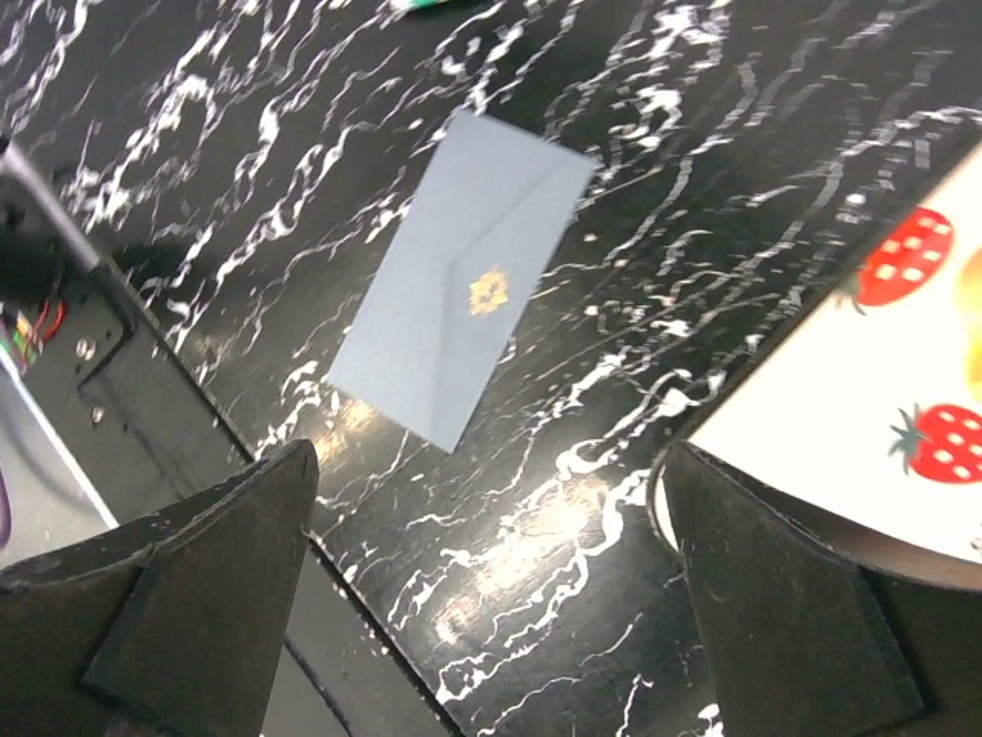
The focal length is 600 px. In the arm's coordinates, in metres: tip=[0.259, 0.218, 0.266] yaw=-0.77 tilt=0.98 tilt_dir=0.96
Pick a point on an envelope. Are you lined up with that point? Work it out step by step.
Envelope: at (461, 300)
Where the gripper would land if lowered straight down: (583, 438)
Error right in the image ~ -0.082 m
Error up in the image ~ 0.096 m
Image right, in the arm's axes = (cos(yaw), sin(yaw)) = (cos(-0.77), sin(-0.77)) = (0.718, -0.696)
Image up, in the arm's axes = (-sin(yaw), cos(yaw)) = (0.696, 0.718)
Move = error right * image right + error up * image up = -0.082 * (0.718, -0.696) + 0.096 * (0.696, 0.718) = (0.008, 0.126) m
Goal = tip + move = (0.259, 0.218) + (0.008, 0.126) = (0.267, 0.344) m
Length of the move = sqrt(0.008**2 + 0.126**2) = 0.126 m
Lined up (within 0.02 m)? 0.126 >= 0.02, so no
